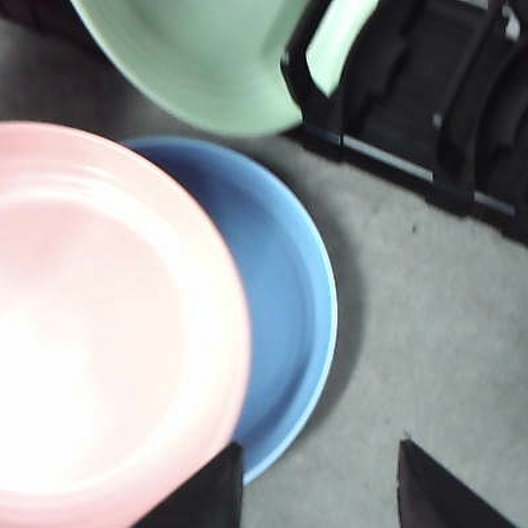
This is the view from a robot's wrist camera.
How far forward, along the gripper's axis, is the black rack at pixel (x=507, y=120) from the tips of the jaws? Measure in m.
About 0.240m
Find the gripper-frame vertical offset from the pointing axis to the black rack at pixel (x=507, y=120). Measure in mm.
54mm up
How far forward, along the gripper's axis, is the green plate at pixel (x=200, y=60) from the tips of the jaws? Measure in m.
About 0.222m
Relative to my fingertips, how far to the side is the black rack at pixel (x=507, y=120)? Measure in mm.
103mm to the right
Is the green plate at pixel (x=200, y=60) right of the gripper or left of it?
Left
